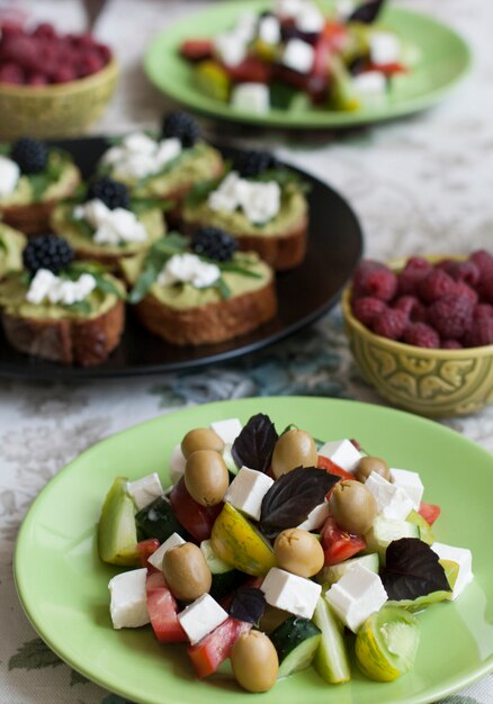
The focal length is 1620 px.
From this vantage point, how far off is the white cheese cube at (357, 596), in centimeters? 61.9
Tell me how far into the scene the crumbled white cheese at (59, 288) sits, measured from the camera. Measure in centimeters. 85.7
Does a 4 cm opening suffice to grasp the white cheese cube at (357, 596) across its width? Write 1 for yes and 0 for no. 1
How long would the crumbled white cheese at (59, 288) be if I held it up to a ruler, in centimeters? 3.5
Compare the depth of the bread crust at (209, 317) and the red tomato slice at (163, 611). Which is farther? bread crust
What is the longest dimension of the bread crust at (209, 317), in centimeters? 7.2
What distance separates the green olive at (186, 571) from the crumbled white cheese at (59, 288), in centimeters? 27.2
Distance from the cucumber slice at (330, 646) to the red tomato slice at (163, 611), in centimeters? 6.6
